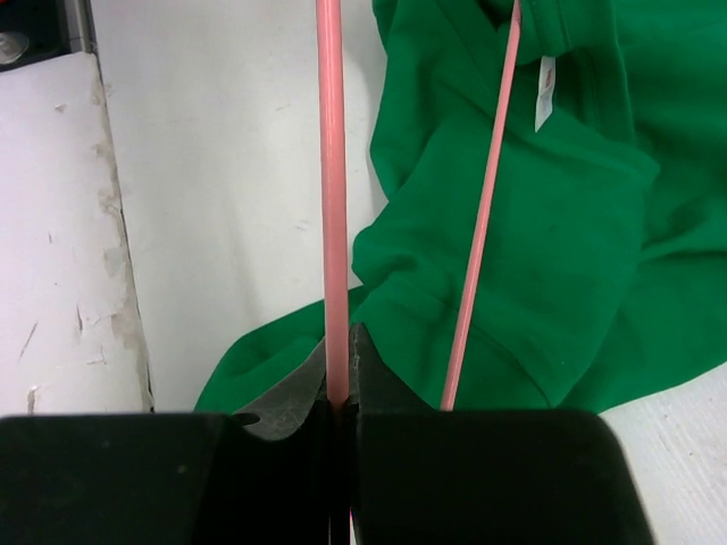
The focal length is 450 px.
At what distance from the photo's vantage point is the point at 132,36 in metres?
0.31

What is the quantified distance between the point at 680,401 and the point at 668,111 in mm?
153

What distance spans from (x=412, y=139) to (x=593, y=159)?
0.09 meters

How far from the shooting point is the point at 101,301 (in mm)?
236

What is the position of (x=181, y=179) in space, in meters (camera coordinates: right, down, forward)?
(-0.110, -0.057, 0.266)

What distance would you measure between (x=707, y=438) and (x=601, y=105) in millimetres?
175

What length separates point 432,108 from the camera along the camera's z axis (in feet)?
0.80

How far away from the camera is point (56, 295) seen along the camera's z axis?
0.24 m

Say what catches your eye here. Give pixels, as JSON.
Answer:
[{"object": "pink hanger", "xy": [331, 170]}]

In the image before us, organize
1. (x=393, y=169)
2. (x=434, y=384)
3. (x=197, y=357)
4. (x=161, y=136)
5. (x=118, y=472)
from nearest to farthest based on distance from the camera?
(x=118, y=472) < (x=434, y=384) < (x=197, y=357) < (x=393, y=169) < (x=161, y=136)

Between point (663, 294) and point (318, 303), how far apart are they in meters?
0.17

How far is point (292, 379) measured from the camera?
0.10 metres

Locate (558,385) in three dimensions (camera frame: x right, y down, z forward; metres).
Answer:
(0.075, 0.043, 0.175)

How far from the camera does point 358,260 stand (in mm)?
215

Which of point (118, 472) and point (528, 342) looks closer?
point (118, 472)

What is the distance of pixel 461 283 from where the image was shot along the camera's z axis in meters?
0.20

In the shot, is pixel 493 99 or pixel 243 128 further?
pixel 243 128

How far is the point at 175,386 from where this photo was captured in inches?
8.66
